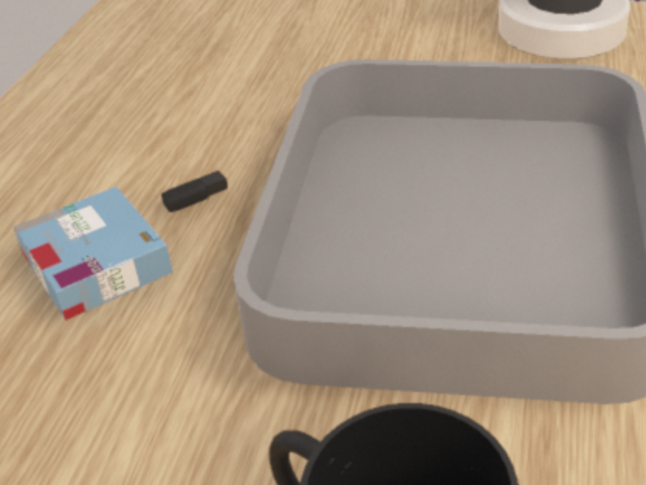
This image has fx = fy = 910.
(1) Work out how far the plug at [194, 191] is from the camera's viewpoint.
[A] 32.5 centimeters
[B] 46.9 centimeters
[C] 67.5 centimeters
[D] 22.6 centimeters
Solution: C
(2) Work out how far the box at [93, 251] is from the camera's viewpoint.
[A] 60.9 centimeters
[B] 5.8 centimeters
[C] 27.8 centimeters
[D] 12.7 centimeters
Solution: A
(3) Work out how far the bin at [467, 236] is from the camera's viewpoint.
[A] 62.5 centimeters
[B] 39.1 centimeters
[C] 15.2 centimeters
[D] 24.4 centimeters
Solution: A
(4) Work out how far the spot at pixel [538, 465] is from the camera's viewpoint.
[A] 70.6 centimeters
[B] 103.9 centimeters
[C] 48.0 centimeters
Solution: C
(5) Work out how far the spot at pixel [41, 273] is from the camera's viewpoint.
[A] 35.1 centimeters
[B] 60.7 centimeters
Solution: B
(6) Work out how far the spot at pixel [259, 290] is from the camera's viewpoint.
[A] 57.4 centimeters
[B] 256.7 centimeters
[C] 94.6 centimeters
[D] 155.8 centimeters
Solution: A
